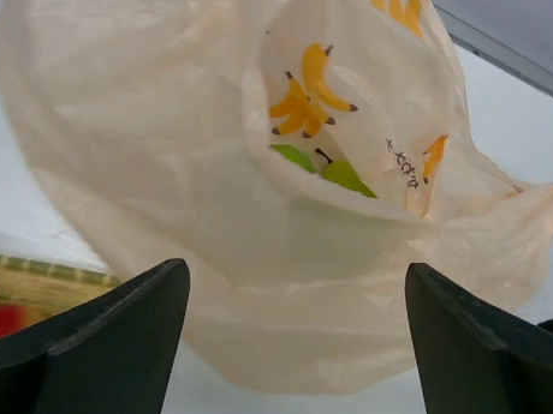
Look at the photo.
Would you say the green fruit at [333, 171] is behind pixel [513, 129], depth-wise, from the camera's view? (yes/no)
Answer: no
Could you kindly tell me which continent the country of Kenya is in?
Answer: Kenya is in Africa.
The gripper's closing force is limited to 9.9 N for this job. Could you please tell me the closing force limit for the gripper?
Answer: 9.9 N
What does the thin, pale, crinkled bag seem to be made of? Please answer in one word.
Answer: Plastic
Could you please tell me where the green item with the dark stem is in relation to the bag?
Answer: The green item is inside the bag, partly hidden by its edge.
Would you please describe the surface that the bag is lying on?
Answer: A plain, whitish surface
